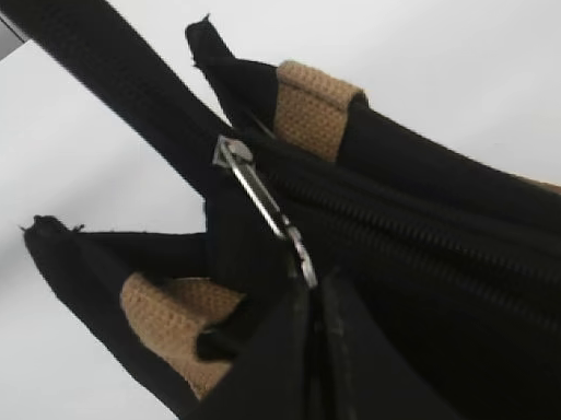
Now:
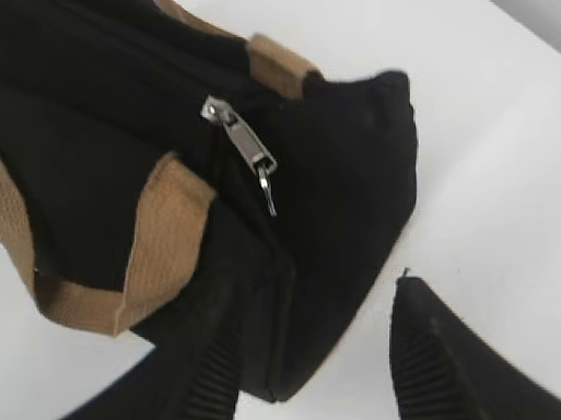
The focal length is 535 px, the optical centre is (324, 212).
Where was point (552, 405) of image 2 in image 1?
on the gripper
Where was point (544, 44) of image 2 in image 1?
out of view
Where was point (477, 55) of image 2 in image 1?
out of view
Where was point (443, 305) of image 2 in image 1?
on the gripper
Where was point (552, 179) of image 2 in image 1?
out of view
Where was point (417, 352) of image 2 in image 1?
on the gripper
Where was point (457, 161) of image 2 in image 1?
out of view
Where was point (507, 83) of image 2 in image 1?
out of view
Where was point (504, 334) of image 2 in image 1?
out of view
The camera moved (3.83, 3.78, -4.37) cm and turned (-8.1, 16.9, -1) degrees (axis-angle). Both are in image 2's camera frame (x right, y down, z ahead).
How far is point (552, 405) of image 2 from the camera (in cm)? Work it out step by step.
In image 1: it moves with the camera, so can't triangulate
Depth by eye ≈ 7.3 cm
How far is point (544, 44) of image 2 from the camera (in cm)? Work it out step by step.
In image 1: out of view, so can't triangulate
Depth by eye ≈ 40.3 cm
